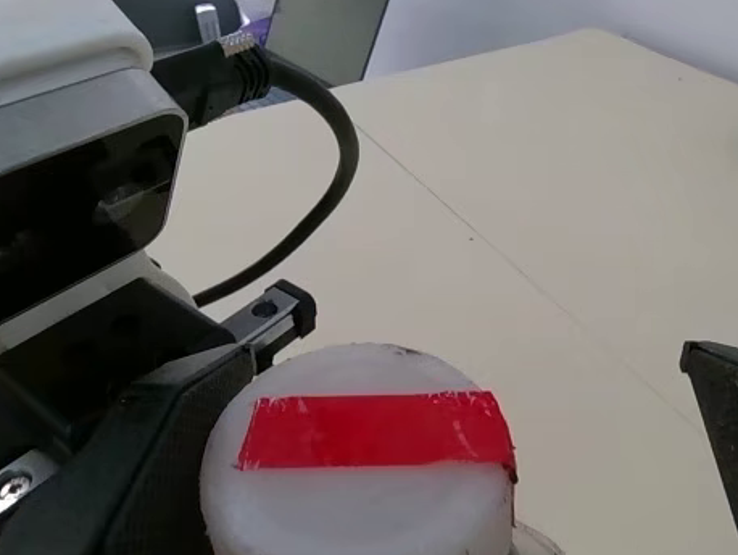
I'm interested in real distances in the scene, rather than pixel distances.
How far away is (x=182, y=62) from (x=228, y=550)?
9.2 centimetres

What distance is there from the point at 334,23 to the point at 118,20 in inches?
37.22

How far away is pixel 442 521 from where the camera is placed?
0.233ft

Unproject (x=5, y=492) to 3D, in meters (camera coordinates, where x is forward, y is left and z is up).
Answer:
(0.109, 0.061, -0.036)

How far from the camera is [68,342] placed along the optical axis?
127mm

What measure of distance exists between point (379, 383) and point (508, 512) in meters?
0.025

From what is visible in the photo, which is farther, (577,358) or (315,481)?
(577,358)

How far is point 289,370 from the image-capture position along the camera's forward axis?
0.091 m

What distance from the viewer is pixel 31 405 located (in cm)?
11.7

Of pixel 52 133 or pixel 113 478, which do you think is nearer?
pixel 113 478

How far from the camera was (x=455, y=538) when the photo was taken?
7.2 centimetres

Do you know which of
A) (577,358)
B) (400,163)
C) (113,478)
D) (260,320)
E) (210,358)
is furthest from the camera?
(400,163)

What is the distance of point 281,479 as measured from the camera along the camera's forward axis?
72 millimetres

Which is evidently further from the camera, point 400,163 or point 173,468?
point 400,163

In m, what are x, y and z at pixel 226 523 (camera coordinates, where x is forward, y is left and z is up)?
(0.069, 0.015, -0.027)

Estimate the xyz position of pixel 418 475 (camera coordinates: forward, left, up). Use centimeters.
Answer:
(7.1, -0.6, -2.2)

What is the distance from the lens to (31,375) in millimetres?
121

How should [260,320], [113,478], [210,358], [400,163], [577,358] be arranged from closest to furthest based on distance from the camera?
[113,478] < [210,358] < [260,320] < [577,358] < [400,163]

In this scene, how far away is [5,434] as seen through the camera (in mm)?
126

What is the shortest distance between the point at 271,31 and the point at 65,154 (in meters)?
1.075

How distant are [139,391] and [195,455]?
0.42 inches

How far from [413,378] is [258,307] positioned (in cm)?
7.0

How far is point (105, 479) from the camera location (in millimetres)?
65
